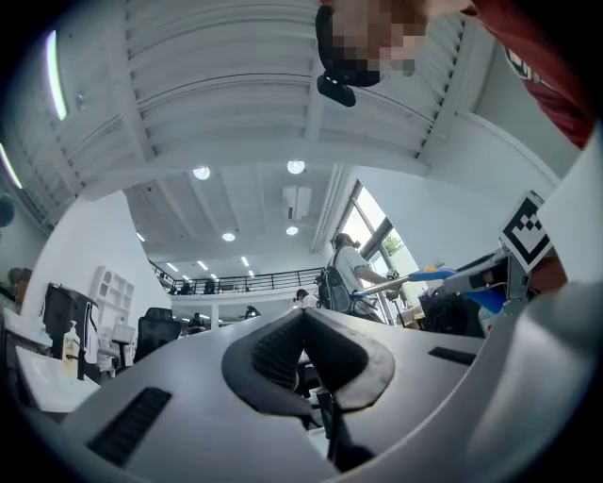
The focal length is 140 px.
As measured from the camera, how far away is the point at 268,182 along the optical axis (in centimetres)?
512.5

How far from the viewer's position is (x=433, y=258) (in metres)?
1.948

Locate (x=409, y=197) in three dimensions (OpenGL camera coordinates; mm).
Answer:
(2123, 808, -2363)

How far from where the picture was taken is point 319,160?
5.059ft

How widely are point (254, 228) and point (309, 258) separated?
3.344 m

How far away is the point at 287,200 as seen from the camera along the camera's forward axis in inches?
220.05

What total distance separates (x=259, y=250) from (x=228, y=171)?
4.220 m

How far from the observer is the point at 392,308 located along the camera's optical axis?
3298mm

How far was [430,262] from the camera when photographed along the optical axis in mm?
2027

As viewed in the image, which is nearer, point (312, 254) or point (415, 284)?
point (415, 284)

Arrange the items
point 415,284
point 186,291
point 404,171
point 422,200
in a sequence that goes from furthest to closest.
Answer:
point 186,291
point 415,284
point 422,200
point 404,171

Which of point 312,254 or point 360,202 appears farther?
point 312,254

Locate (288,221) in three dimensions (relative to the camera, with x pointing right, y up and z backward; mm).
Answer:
(-619, 844, -6839)

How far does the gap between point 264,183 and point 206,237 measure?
14.426ft

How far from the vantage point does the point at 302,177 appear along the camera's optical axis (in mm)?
5183

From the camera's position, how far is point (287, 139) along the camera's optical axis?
1.392 metres

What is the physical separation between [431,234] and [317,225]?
15.820 ft

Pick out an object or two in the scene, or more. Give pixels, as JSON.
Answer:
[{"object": "squeegee", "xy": [424, 275]}]
